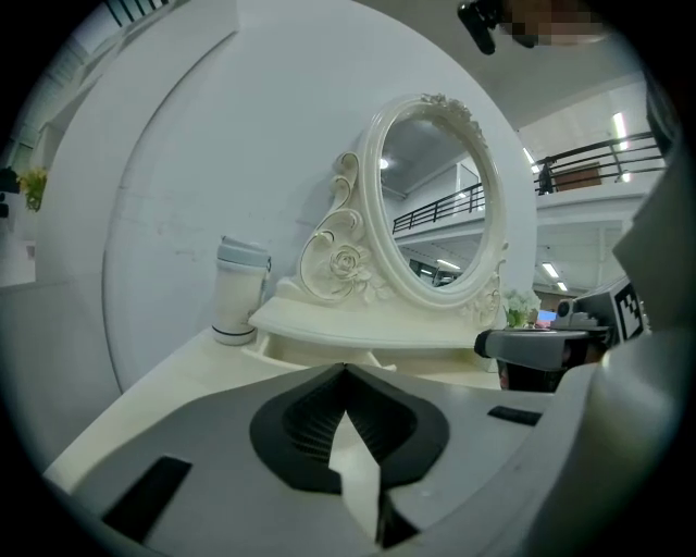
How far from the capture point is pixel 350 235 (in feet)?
1.075

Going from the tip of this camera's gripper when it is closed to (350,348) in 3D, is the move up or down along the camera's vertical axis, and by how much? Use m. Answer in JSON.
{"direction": "down", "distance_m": 0.046}

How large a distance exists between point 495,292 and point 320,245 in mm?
591

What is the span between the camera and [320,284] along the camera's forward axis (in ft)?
1.060

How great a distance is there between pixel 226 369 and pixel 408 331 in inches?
12.48

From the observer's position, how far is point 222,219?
30.7 cm

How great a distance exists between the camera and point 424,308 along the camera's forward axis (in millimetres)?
386

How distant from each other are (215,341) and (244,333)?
0.058m

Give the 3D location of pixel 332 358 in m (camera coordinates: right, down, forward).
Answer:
(-0.023, 0.115, 0.220)

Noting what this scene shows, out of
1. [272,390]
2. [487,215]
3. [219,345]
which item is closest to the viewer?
[272,390]

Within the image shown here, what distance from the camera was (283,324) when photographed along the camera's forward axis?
19.0 centimetres

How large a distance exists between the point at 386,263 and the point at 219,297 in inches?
12.52

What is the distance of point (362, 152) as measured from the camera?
11.94 inches

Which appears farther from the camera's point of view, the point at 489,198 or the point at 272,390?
the point at 489,198

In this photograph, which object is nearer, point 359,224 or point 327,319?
point 327,319

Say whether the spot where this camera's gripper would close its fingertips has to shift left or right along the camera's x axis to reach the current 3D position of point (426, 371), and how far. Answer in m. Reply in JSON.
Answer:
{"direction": "right", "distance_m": 0.171}

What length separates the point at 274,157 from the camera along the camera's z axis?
0.320m

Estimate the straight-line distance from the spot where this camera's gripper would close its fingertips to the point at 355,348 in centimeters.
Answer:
11.9

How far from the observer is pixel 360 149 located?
1.012ft

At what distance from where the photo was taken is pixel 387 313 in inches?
14.48

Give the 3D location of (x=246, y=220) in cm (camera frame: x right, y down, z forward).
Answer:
(-22.8, -12.9, 32.2)

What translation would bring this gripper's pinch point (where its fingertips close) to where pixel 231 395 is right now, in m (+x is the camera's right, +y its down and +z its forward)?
(-0.059, -0.002, -0.056)

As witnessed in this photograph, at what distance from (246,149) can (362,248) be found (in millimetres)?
376

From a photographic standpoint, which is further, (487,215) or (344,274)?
(487,215)

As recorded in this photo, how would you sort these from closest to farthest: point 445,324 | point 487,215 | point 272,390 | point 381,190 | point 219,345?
1. point 272,390
2. point 219,345
3. point 381,190
4. point 445,324
5. point 487,215

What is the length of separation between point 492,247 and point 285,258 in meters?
0.639

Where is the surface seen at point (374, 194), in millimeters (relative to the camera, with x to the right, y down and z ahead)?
(54, -172, 314)
